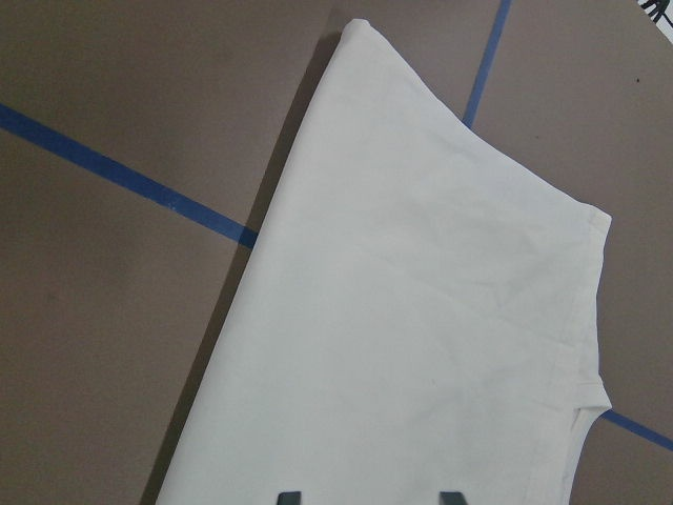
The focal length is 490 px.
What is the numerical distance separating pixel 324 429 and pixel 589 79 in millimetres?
387

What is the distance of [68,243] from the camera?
0.23 meters

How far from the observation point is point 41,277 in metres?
0.22

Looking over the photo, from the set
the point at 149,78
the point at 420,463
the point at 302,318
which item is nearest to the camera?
the point at 149,78

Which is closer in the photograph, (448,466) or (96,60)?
(96,60)

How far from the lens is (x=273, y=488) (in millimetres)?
274

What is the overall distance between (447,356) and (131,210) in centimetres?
22.1

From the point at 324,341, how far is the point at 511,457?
18.2 cm

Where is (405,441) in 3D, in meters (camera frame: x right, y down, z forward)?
(0.044, 0.120, 0.316)

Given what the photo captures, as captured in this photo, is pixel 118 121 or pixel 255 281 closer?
pixel 118 121

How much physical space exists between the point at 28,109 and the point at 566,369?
39.0 cm

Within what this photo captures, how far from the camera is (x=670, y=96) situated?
0.52 meters

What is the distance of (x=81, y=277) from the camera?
0.758 feet

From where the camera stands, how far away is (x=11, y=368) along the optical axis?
0.21 metres

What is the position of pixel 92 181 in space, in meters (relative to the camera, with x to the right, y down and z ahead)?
(-0.118, -0.036, 0.236)

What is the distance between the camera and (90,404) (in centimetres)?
23.0

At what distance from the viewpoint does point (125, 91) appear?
246mm

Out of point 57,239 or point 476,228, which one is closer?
point 57,239

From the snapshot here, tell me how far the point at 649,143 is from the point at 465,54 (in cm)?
25.3

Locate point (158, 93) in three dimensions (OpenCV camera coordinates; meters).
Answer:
(-0.093, -0.084, 0.254)

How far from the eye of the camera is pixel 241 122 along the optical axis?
27.6cm

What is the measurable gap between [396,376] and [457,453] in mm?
77

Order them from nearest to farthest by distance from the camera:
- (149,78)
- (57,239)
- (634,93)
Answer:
1. (57,239)
2. (149,78)
3. (634,93)
